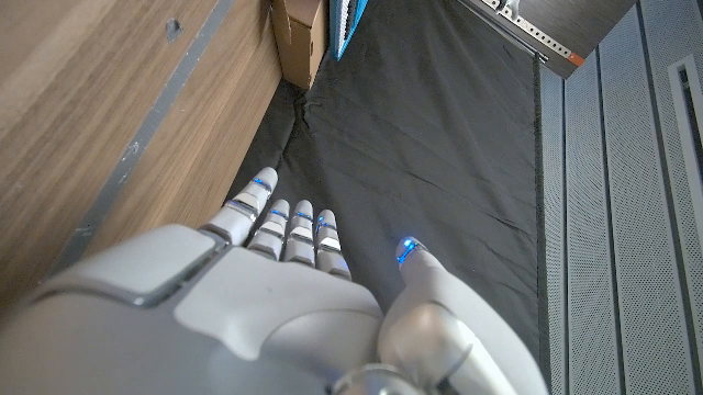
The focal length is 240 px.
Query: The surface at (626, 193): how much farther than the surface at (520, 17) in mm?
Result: 208
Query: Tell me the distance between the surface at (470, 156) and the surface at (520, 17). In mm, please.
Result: 700
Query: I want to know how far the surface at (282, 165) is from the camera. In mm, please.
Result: 530
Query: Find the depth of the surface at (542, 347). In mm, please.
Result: 625
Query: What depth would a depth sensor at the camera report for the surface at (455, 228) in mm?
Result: 634
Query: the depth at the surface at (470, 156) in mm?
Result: 725
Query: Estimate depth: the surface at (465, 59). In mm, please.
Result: 842
